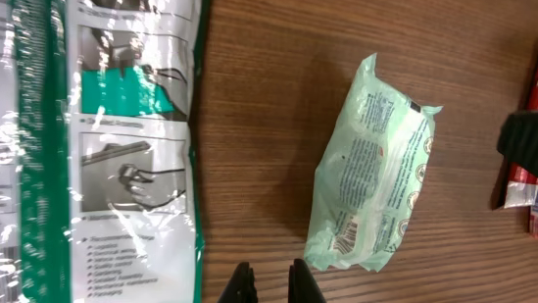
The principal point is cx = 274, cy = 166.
Input: If the camera's axes are x right, y down, z forward, what are the coordinates of the wipes pack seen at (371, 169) relative to the camera, in inches?
Output: 2.3, 0.1, 7.5
